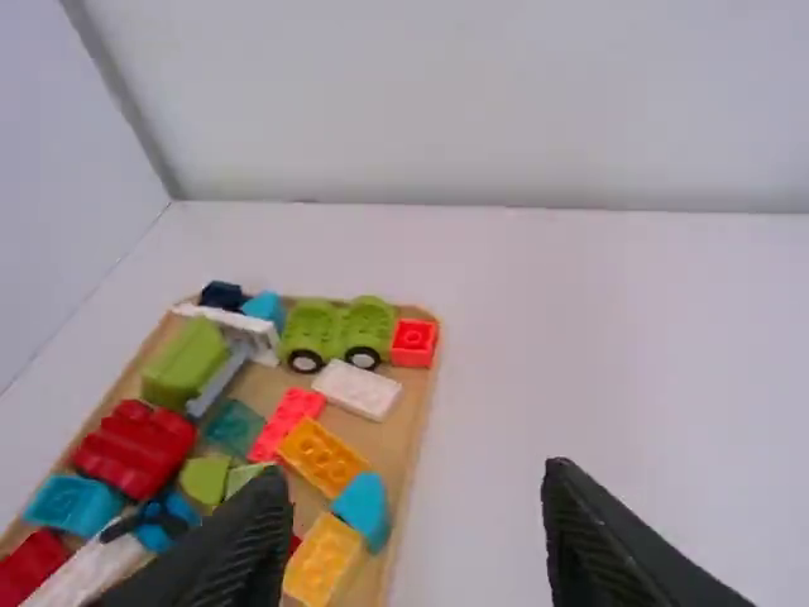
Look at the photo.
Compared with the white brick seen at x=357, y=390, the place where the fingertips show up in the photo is lower.
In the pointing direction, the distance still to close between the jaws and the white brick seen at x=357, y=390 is 10 inches.
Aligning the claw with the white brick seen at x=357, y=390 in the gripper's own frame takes 2 inches left and 6 inches down.
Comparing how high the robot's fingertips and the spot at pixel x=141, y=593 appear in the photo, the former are higher.
